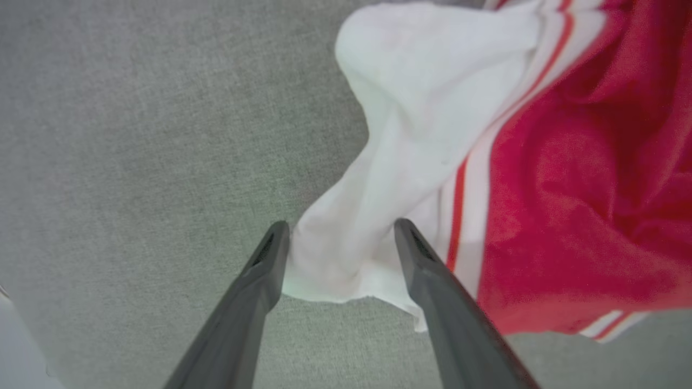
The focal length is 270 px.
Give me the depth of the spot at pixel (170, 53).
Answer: 4.7 inches.
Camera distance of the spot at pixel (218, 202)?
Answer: 5.6 inches.
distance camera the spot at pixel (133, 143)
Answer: 5.0 inches.
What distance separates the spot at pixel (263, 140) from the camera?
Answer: 5.2 inches.
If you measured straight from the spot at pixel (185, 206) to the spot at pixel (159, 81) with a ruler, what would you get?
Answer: 2.4 inches.
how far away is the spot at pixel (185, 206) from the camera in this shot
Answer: 5.5 inches.
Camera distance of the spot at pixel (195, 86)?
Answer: 4.9 inches.
